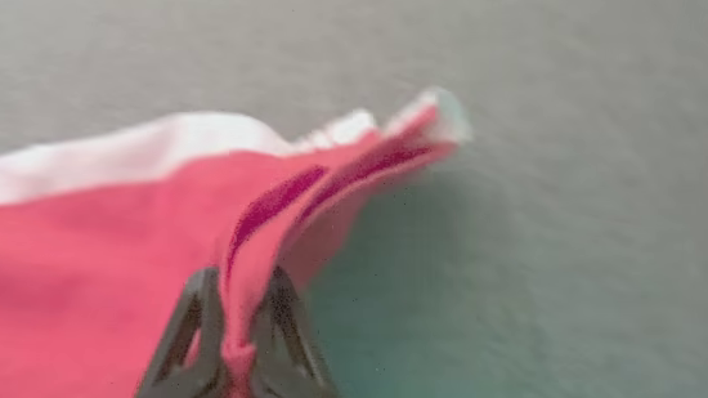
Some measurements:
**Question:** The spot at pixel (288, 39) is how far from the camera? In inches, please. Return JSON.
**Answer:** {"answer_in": 9.7}

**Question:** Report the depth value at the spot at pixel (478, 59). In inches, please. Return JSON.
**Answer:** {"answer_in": 8.8}

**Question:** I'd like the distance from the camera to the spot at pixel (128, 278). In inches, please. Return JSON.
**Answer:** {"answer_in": 6.1}

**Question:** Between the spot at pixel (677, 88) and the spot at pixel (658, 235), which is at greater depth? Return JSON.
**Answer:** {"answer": "spot at pixel (677, 88)"}

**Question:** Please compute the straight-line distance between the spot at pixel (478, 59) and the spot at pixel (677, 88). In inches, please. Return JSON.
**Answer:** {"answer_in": 2.3}

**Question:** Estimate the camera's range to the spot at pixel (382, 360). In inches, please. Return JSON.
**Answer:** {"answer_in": 6.1}

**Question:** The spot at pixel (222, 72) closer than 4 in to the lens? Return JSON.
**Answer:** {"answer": false}

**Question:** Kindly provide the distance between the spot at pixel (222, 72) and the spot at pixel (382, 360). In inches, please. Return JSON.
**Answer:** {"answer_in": 5.1}

